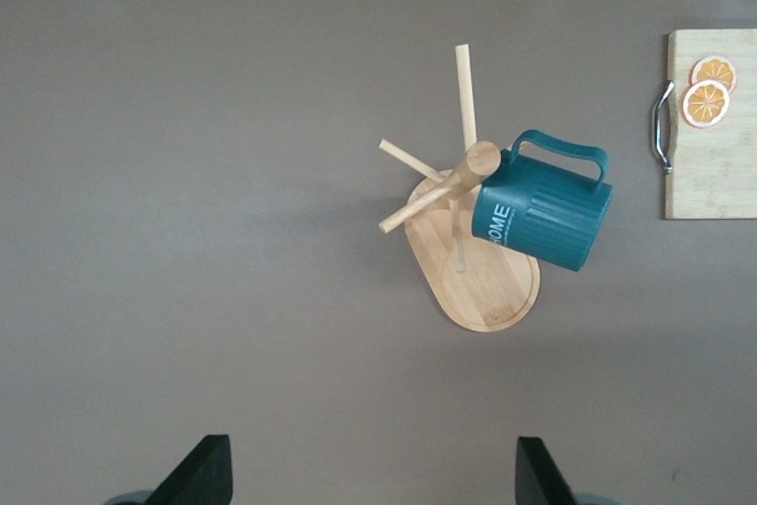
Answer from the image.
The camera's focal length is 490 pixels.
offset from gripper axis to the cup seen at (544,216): 0.116 m right, 0.094 m up.
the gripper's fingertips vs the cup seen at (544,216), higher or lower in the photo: Lower.
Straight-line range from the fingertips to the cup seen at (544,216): 0.260 m.
